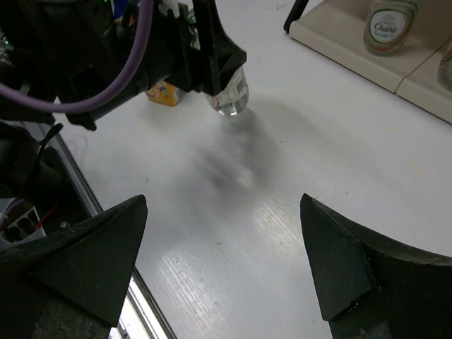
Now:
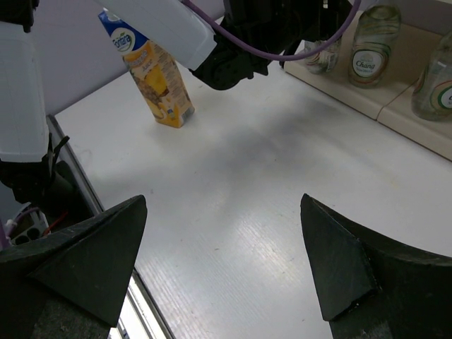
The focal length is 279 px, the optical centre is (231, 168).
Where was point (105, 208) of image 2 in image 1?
[100, 201]
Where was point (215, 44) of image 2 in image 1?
moved
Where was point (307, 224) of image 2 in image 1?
on the gripper
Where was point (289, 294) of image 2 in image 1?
[298, 293]
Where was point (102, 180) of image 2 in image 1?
[94, 168]
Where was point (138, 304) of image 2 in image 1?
[139, 303]
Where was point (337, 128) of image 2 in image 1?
[350, 104]
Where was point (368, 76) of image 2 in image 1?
[387, 42]
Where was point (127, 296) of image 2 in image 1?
[127, 296]
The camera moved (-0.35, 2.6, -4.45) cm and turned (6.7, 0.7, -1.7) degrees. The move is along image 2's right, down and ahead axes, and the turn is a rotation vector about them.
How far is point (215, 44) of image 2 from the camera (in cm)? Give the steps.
Same point in image 1: it moved, so can't triangulate
Depth ≈ 34.1 cm
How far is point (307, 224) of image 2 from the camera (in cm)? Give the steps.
Same point in image 1: it moves with the camera, so can't triangulate
Depth ≈ 13.3 cm
